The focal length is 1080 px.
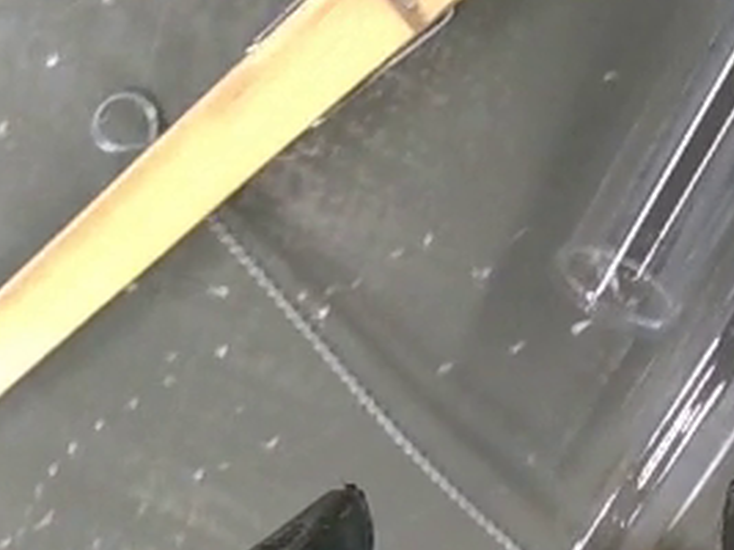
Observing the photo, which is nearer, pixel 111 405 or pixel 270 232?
pixel 270 232

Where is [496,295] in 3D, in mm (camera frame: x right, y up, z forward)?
(21, -3, 174)

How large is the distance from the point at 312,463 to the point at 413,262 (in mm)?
45

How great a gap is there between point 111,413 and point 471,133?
0.086 metres

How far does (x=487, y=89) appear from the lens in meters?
0.161

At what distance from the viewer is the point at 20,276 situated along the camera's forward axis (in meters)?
0.181

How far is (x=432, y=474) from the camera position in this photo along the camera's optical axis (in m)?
0.192

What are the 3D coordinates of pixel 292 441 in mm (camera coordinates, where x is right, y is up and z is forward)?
(-13, -30, 197)

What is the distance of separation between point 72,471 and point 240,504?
0.106 feet

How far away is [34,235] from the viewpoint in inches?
7.59

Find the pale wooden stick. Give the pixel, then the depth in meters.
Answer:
(243, 108), 0.156 meters

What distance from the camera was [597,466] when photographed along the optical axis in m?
0.182

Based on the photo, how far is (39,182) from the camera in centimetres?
18.8

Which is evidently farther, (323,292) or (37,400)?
(37,400)

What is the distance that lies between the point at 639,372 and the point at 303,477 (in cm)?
6.5

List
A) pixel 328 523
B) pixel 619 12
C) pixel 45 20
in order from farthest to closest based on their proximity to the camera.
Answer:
1. pixel 45 20
2. pixel 619 12
3. pixel 328 523

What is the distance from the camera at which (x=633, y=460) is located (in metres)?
0.180

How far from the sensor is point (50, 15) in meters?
0.176
